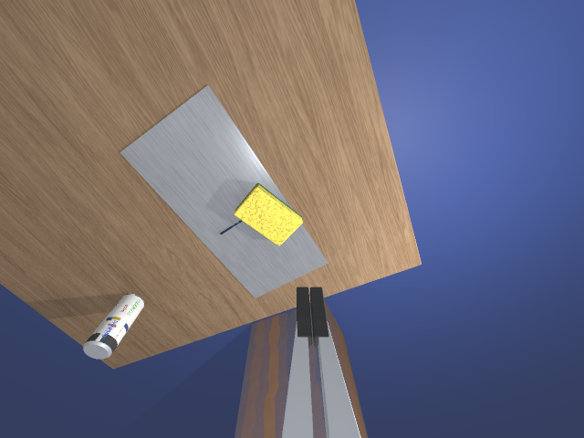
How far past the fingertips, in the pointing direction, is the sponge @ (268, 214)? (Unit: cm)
29.6
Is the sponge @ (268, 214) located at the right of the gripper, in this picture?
no
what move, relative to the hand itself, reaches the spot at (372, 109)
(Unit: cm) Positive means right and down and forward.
[12.1, -10.2, 32.5]
